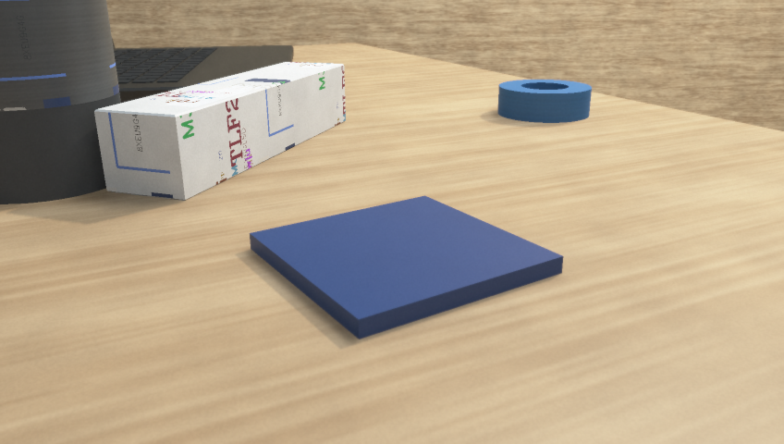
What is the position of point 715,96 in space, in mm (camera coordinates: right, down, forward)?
(1178, -457, 2461)

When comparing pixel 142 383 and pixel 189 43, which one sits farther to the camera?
pixel 189 43

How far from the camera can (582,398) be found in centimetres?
15.6

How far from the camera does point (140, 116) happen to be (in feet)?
0.937

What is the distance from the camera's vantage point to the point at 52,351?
177 millimetres

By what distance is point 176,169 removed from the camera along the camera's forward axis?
0.288 meters

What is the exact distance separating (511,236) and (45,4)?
20.8cm

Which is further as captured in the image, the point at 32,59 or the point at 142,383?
the point at 32,59

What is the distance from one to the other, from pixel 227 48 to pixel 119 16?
2.002 metres

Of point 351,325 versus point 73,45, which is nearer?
point 351,325

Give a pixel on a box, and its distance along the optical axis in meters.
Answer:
(216, 128), 0.309 meters

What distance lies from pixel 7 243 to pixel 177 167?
0.233ft

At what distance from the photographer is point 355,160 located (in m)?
0.355

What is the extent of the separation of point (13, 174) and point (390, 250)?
175 mm

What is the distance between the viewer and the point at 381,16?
2.448 metres

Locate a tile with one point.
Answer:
(400, 262)

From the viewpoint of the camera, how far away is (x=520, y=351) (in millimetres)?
175

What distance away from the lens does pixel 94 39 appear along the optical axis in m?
0.295

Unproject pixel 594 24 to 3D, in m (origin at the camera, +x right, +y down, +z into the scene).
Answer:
(0.723, -0.703, 2.405)
